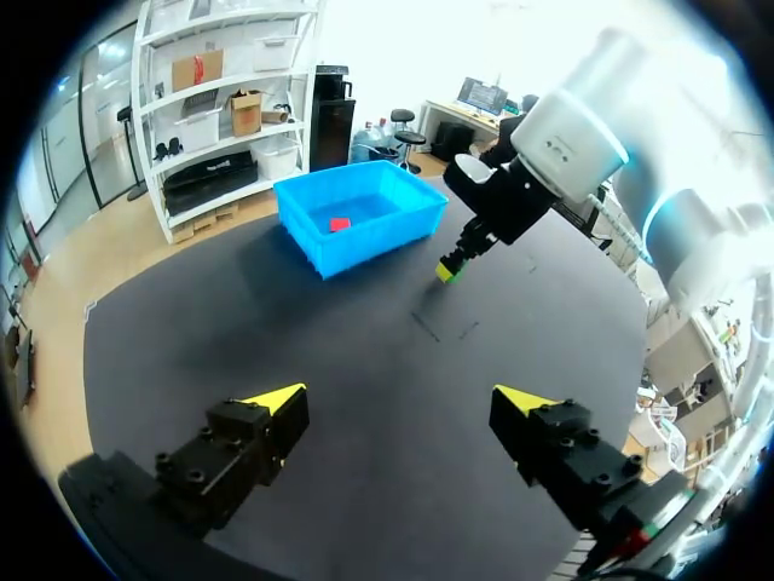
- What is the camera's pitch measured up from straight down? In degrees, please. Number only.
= 41
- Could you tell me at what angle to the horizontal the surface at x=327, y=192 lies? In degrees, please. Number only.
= 85
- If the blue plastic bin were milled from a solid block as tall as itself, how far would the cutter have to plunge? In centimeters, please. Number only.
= 6.8
